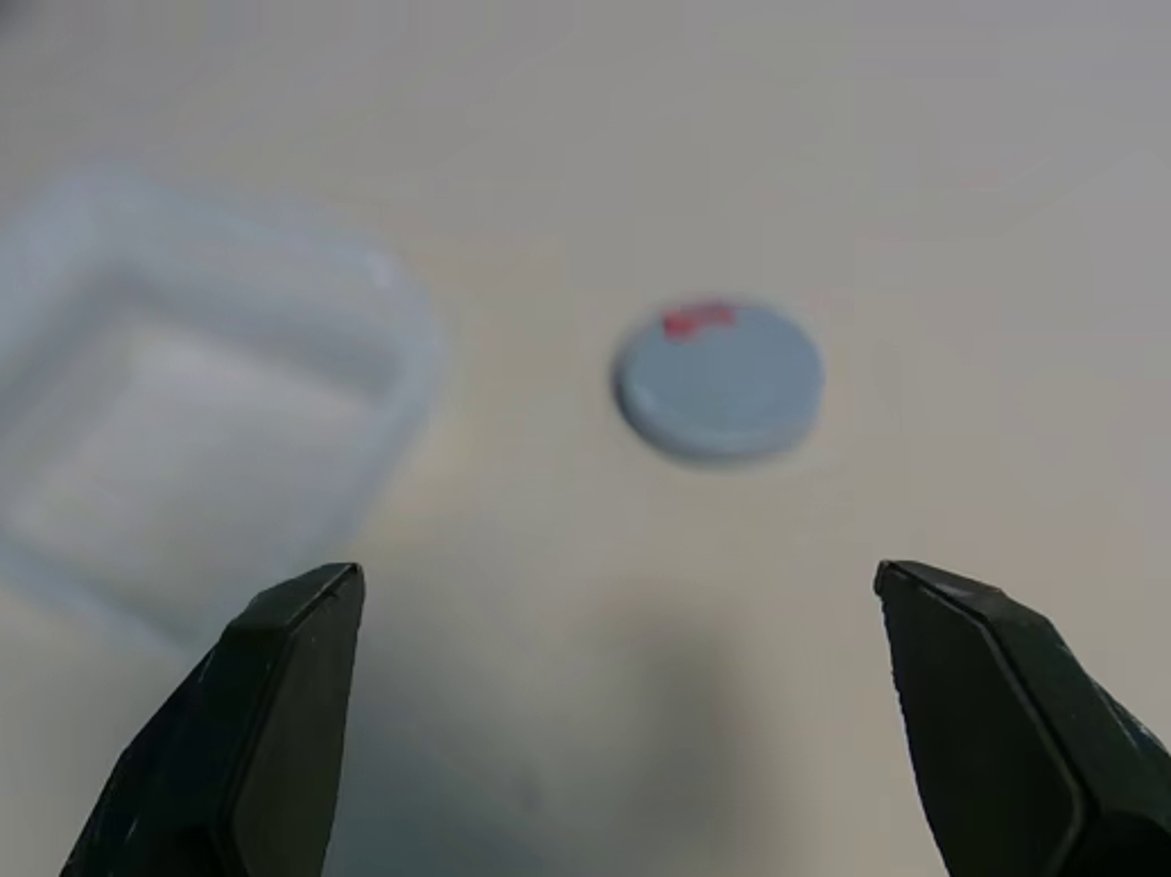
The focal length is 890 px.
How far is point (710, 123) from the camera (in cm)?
30.2
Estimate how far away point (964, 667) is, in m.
0.100
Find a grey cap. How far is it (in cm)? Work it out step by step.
Pixel: (717, 378)
Edges: (616, 380), (823, 380)
Size in the image = 823 - 616 = 207 px
True size ≈ 5.4 cm
Depth = focal length * true size / size in the image = 890 * 5.4 / 207 = 23.2 cm
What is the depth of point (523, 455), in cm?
23.3
